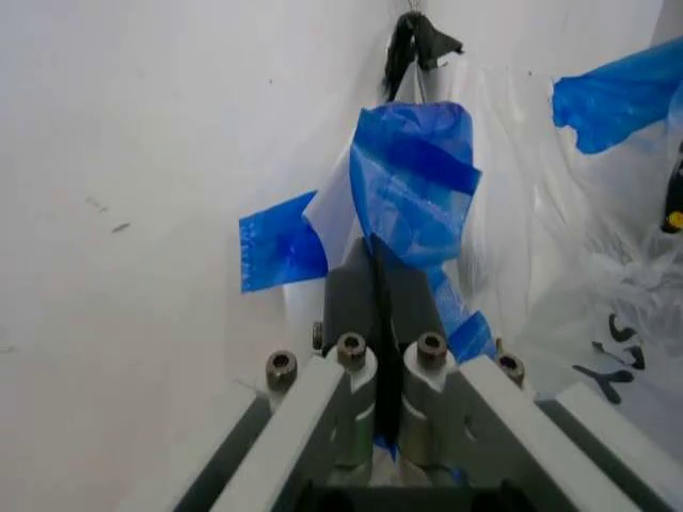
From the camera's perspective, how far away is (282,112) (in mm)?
318

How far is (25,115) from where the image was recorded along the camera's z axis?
9.21 inches

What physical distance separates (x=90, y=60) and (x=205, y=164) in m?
0.093

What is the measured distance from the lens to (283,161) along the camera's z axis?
1.083ft

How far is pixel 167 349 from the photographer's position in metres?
0.319

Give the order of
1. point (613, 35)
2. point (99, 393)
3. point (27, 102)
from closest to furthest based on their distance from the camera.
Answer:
point (27, 102), point (99, 393), point (613, 35)

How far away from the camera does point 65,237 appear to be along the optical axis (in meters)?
0.261

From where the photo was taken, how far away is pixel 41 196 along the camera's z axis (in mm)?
248

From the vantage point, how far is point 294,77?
12.41 inches

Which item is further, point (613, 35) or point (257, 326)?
point (613, 35)

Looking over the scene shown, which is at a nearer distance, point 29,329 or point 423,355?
point 423,355

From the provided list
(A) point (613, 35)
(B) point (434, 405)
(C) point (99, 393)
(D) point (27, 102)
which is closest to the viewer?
(B) point (434, 405)

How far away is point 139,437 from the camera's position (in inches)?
12.83

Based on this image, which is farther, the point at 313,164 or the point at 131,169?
the point at 313,164

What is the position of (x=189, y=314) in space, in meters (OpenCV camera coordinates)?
(-0.139, 0.039, 0.321)

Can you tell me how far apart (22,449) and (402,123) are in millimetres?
356

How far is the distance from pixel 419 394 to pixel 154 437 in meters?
0.337

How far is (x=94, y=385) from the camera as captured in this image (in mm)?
296

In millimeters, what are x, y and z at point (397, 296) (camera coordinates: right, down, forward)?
(18, 9, 104)

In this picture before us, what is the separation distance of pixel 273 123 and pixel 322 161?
5.7 centimetres

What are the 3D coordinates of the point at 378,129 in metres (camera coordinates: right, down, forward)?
(0.016, -0.040, 0.143)
